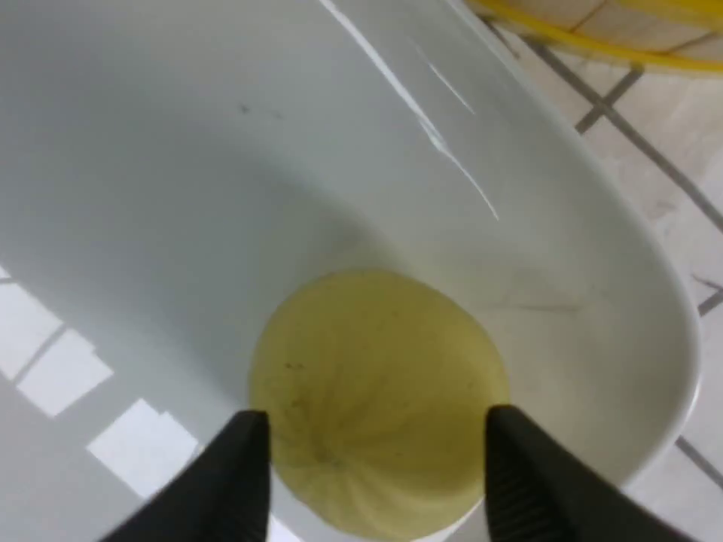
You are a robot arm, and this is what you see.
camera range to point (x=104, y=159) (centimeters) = 17
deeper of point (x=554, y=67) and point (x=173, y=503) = point (x=554, y=67)
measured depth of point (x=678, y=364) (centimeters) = 16
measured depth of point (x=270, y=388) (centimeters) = 12
